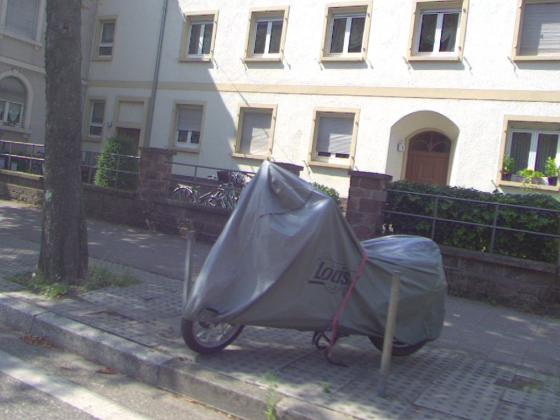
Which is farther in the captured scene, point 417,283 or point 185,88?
point 185,88

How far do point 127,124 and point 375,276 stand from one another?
1684 cm

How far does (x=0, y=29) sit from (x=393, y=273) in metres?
17.7

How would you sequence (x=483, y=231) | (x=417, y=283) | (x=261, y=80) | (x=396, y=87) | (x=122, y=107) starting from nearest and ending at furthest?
(x=417, y=283), (x=483, y=231), (x=396, y=87), (x=261, y=80), (x=122, y=107)

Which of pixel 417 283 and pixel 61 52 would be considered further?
pixel 61 52

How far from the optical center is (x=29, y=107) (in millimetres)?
18773

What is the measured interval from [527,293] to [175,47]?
14.7 metres

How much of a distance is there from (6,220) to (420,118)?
10.3 m

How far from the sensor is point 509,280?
24.9 ft

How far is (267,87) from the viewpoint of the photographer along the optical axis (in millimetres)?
16694

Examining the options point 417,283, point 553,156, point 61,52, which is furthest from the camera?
point 553,156

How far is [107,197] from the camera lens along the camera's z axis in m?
11.5

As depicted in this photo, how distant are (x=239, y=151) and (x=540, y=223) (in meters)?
10.9

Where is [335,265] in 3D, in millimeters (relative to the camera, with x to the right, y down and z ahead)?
(425, 412, 4228)

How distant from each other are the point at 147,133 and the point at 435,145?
32.6 ft

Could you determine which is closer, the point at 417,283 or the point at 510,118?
the point at 417,283

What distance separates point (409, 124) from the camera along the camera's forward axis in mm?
14750

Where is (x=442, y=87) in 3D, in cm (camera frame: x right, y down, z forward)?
(423, -307, 1404)

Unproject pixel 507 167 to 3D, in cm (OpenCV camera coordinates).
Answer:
(557, -102, 1328)

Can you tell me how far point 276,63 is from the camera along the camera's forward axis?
54.4ft

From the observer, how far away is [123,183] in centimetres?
1402

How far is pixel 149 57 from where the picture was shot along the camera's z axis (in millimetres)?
19225

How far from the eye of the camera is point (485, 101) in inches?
531
